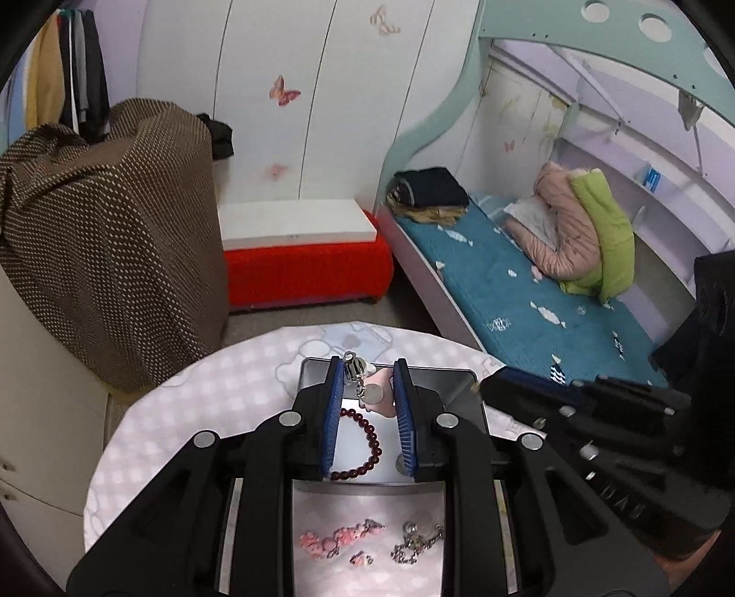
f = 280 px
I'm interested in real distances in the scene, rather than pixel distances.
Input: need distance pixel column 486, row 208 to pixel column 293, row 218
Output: Just about 101.9 centimeters.
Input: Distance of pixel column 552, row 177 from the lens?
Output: That's 103.1 centimeters.
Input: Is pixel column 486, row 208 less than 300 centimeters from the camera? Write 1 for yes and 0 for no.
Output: 1
